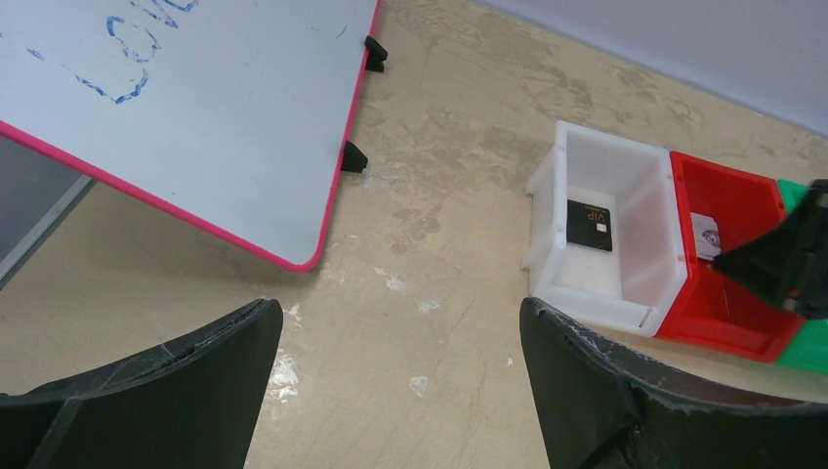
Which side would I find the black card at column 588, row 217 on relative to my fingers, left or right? Right
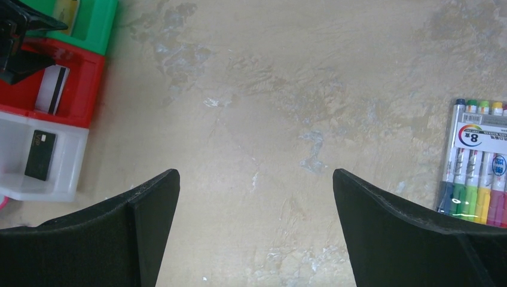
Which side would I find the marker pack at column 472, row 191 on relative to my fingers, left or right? Right
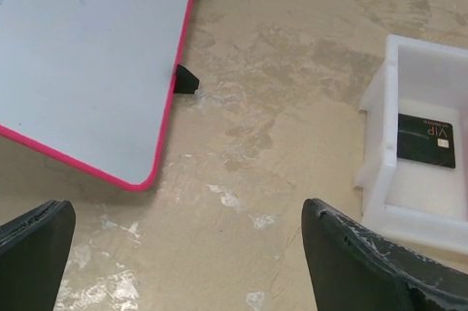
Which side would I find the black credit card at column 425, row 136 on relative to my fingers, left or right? Right
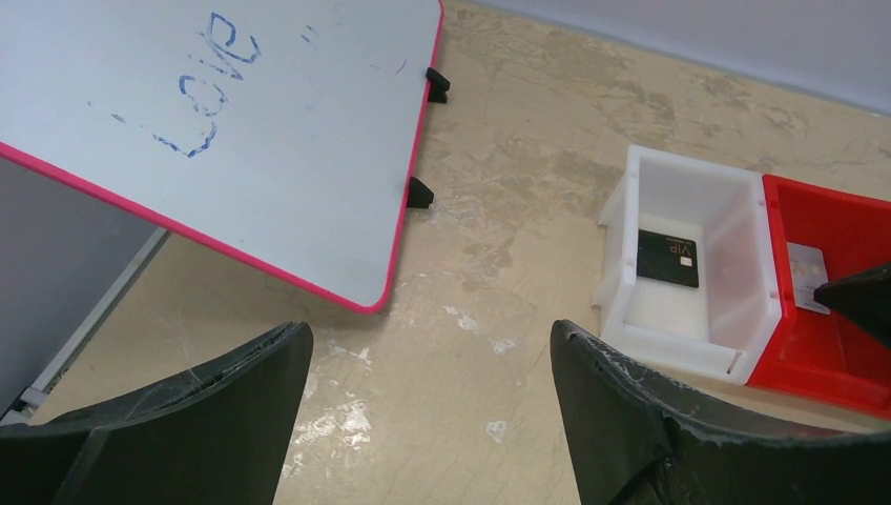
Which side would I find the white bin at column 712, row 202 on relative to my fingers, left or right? Right
